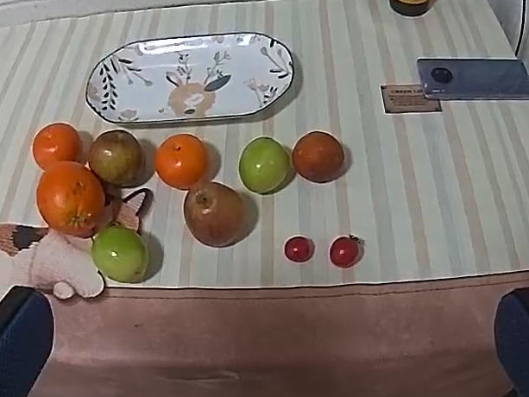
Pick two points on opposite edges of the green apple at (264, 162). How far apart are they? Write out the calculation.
Actual span ≈ 6.1 cm
Endpoints: (264, 136), (264, 193)
Apparent span = 193 - 136 = 57 px
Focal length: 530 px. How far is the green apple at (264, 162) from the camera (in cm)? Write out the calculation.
Depth = focal length · actual span / apparent span = 530 · 6.1 / 57 = 56.7 cm
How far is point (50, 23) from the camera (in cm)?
82.9
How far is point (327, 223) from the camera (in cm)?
56.0
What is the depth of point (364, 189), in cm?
58.5
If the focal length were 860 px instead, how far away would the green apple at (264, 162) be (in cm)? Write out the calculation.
Depth = focal length · actual span / apparent span = 860 · 6.1 / 57 = 92.0 cm
